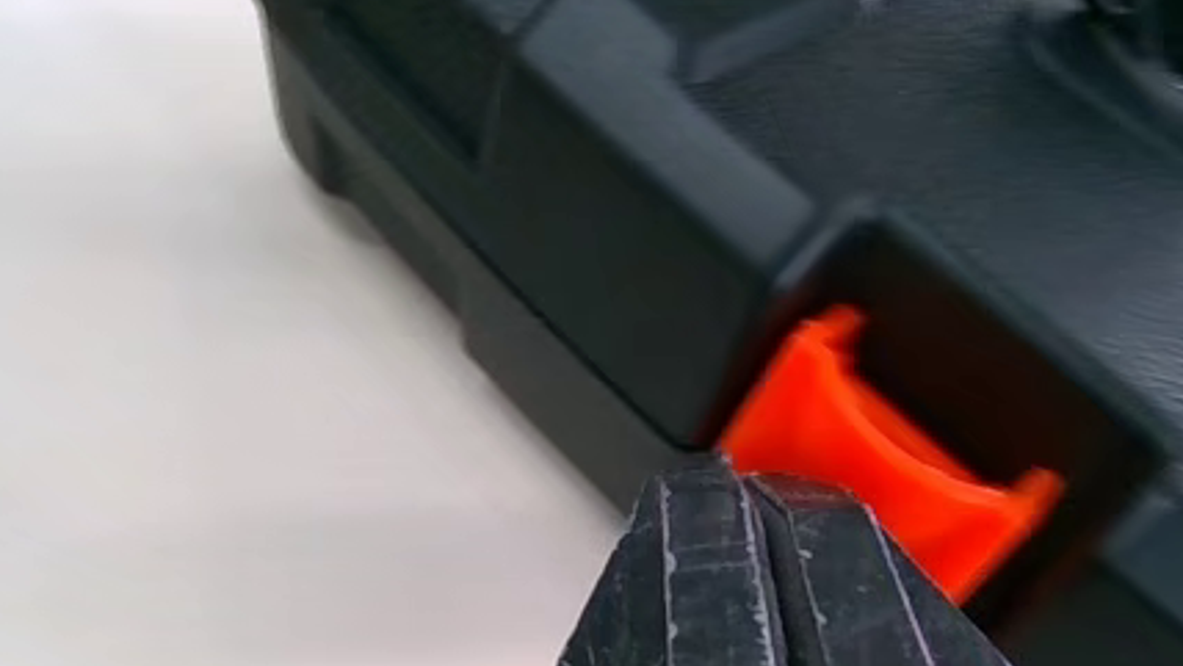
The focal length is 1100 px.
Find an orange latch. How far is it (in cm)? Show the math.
Location: (885, 457)
Edge pixels: (765, 365), (1005, 561)
Size in the image = sqrt((1005 - 765)^2 + (561 - 365)^2) = 310 px
Physical size: about 3.0 cm
Depth = focal length * physical size / size in the image = 1100 * 3.0 / 310 = 10.6 cm
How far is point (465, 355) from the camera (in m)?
0.169
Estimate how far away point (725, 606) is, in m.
0.070
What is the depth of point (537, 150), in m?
0.121
